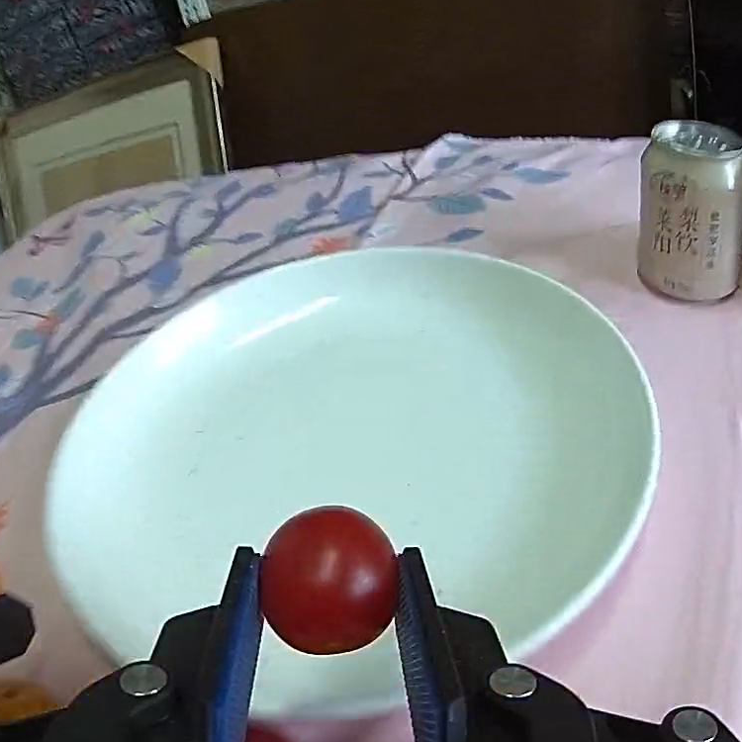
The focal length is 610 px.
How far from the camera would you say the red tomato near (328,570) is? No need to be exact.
approx. 109mm
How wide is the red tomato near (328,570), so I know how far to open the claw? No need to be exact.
approx. 26mm
